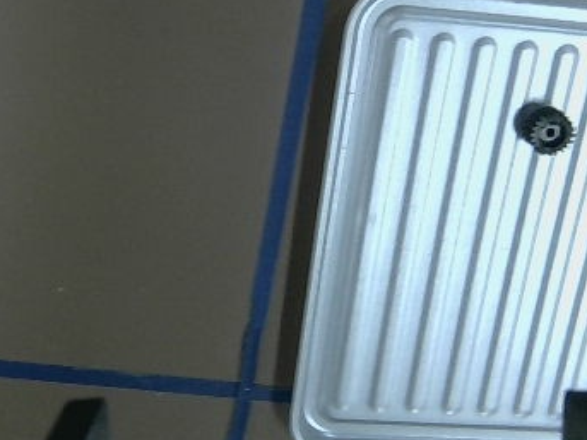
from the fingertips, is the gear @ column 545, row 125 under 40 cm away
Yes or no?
Yes.
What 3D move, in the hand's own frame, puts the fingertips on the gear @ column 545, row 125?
11.7 cm right, then 3.5 cm up, then 22.4 cm forward.
